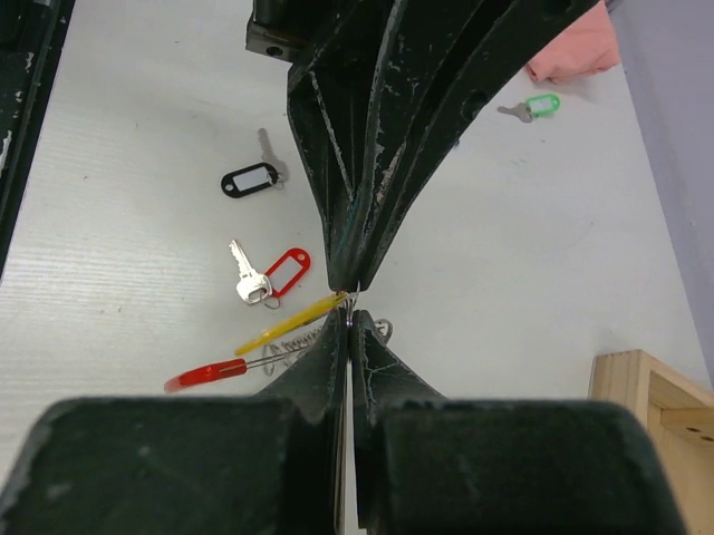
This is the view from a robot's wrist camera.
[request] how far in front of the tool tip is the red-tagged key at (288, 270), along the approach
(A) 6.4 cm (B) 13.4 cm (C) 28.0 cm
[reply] (B)
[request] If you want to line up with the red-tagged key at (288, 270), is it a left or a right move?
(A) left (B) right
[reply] (A)
